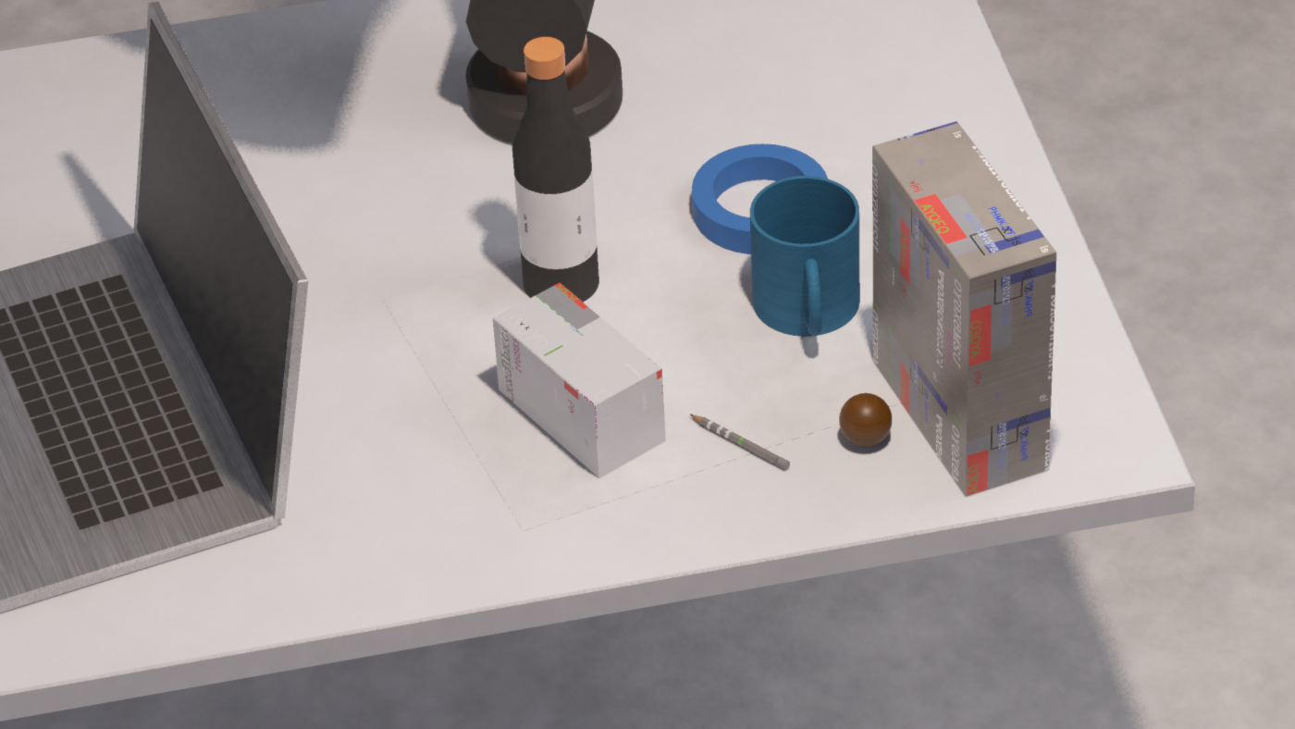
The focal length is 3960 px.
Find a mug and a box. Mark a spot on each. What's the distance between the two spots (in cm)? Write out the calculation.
Mug: at (805, 255), depth: about 299.3 cm
Box: at (963, 306), depth: about 279.6 cm
Difference in the image plane: about 11.2 cm
Depth difference = 299.3 - 279.6 = 19.7 cm
Straight-line distance = sqrt(difference in the image plane^2 + depth difference^2) = sqrt(11.2^2 + 19.7^2) = 22.7 cm
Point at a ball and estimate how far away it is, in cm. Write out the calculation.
Location: (865, 419)
Edges: (839, 420), (892, 420)
Size in pixels = 892 - 839 = 53 px
Actual size: about 3.9 cm
Depth = focal length * actual size / size in pixels = 3960 * 3.9 / 53 = 291.4 cm
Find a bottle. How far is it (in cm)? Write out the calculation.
Location: (554, 181)
Edges: (514, 172), (591, 167)
Size in pixels = sqrt((591 - 514)^2 + (172 - 167)^2) = 77 px
Actual size: about 5.8 cm
Depth = focal length * actual size / size in pixels = 3960 * 5.8 / 77 = 298.3 cm
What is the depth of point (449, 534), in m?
2.905
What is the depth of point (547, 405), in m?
2.958
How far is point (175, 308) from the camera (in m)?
3.076
